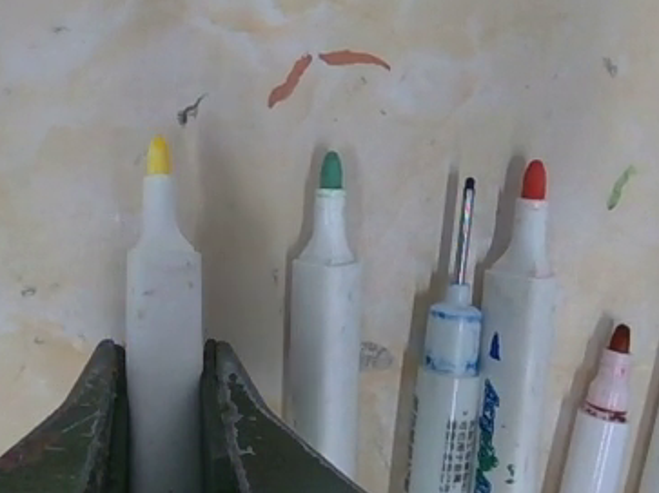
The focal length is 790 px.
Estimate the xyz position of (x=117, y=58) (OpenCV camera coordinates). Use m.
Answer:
(-0.040, -0.035, 0.144)

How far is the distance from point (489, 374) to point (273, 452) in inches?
2.48

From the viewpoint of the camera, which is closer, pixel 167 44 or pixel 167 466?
pixel 167 466

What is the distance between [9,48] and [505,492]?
0.405 feet

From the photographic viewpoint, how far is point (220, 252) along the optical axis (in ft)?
0.489

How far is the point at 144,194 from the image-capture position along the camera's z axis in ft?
0.481

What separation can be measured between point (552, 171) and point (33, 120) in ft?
0.319

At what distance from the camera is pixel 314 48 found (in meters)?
0.146

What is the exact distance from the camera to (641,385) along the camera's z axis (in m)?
0.159

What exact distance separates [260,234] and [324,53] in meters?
0.036

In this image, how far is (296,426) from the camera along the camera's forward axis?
0.153 m

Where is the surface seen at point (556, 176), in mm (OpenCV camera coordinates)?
(41, -13, 153)

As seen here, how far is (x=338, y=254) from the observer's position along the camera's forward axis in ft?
0.488

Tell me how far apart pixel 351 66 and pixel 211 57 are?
26 mm

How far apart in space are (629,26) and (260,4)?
6.6 centimetres

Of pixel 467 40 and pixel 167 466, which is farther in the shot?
pixel 467 40

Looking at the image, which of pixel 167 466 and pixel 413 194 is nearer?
pixel 167 466

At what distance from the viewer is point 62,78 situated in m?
0.143

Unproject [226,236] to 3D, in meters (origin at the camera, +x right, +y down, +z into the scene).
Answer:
(-0.020, -0.002, 0.149)

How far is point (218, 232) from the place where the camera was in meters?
0.149

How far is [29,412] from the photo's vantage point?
0.149 meters
